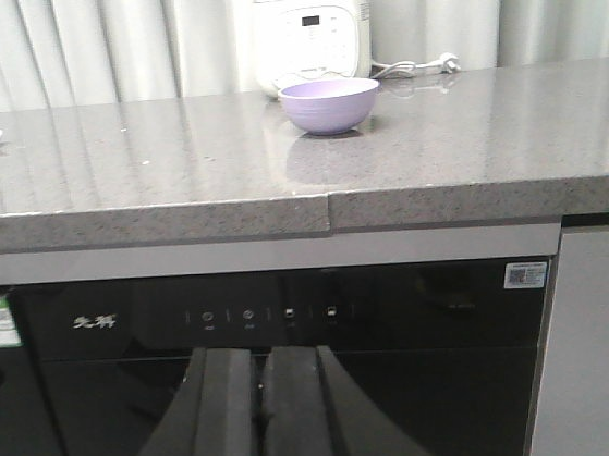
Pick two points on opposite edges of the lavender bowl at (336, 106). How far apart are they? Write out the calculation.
Physical size: about 11.7 cm
Opposite edges: (282, 106), (372, 106)
Size in the image = 372 - 282 = 90 px
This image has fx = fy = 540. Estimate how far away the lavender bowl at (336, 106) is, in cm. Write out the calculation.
Distance from the camera = focal length * physical size / size in the image = 540 * 11.7 / 90 = 70.2 cm
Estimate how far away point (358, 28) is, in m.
0.897
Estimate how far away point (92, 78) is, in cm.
115.6
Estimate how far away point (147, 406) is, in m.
0.689
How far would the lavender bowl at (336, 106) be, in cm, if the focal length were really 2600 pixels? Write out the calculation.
Distance from the camera = focal length * physical size / size in the image = 2600 * 11.7 / 90 = 338.0 cm
